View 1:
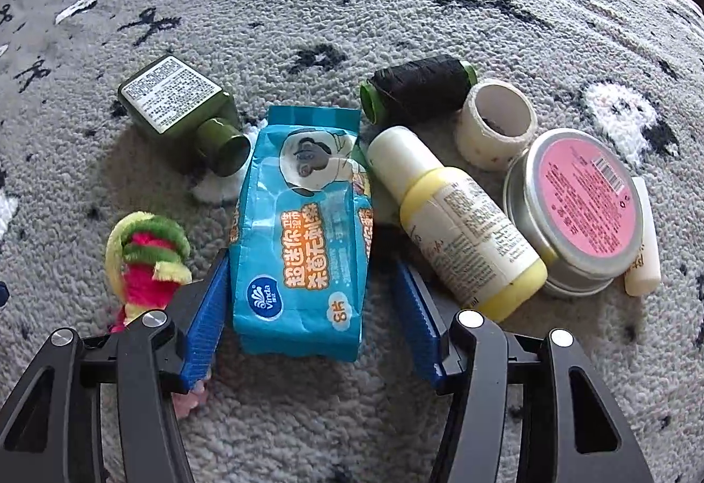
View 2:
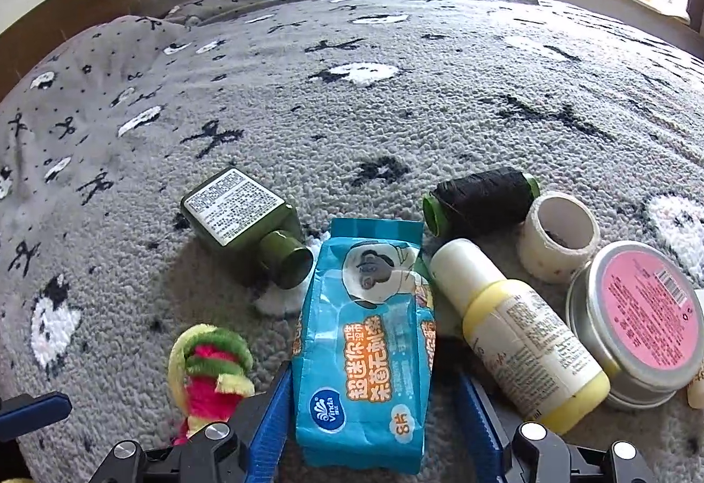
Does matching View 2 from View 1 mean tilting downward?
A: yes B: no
B
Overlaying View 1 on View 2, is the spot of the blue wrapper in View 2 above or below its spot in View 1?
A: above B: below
B
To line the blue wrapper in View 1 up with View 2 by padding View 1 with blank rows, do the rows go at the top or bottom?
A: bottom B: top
B
